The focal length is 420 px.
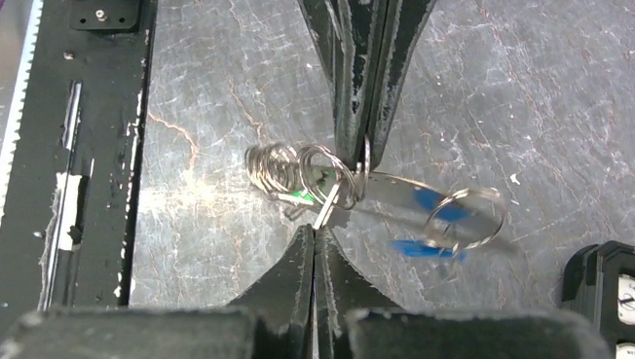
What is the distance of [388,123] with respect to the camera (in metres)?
0.125

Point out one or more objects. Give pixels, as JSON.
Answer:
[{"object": "green tag", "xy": [303, 196]}, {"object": "flat shiny plate", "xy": [400, 190]}, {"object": "thin flat silver key", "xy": [327, 210]}]

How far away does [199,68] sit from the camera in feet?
1.404

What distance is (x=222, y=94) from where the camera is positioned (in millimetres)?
419

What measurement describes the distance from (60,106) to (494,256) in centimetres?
43.2

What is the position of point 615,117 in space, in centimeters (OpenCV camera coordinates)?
(29.3, -6.1, 41.1)

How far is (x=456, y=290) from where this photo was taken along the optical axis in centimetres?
36.1

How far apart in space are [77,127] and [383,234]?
30.8 cm

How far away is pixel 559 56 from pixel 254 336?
491 mm

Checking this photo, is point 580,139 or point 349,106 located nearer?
point 349,106

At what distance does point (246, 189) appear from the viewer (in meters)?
0.389

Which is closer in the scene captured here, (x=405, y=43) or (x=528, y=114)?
(x=405, y=43)

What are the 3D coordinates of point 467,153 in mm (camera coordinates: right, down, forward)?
(143, -25, 399)

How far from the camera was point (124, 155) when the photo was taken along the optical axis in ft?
1.307

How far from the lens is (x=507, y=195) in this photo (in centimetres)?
38.7

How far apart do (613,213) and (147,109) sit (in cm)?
45.0

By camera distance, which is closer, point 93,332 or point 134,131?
point 93,332

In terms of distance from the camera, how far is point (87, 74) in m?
0.423
